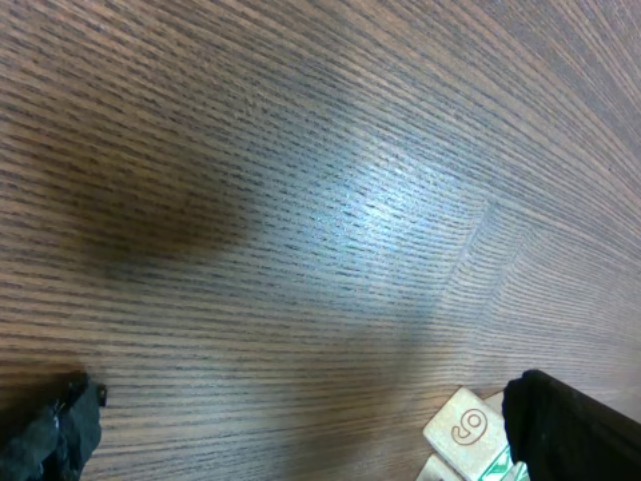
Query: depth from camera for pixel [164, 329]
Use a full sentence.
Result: Pixel [164, 329] has a depth from the camera of 10.2cm.
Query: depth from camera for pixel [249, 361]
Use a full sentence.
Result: Pixel [249, 361] has a depth from the camera of 12.1cm.
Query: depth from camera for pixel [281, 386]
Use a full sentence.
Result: Pixel [281, 386] has a depth from the camera of 13.3cm.
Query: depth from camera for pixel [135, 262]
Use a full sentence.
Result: Pixel [135, 262] has a depth from the camera of 9.1cm.
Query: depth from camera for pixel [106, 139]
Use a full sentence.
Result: Pixel [106, 139] has a depth from the camera of 7.9cm.
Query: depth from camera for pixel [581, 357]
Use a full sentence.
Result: Pixel [581, 357] has a depth from the camera of 29.2cm.
